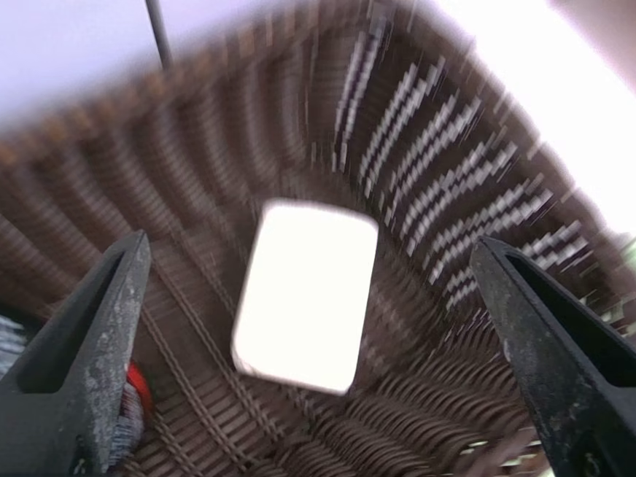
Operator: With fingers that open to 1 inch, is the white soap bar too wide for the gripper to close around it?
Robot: Yes.
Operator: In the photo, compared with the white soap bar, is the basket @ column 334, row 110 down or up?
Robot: up
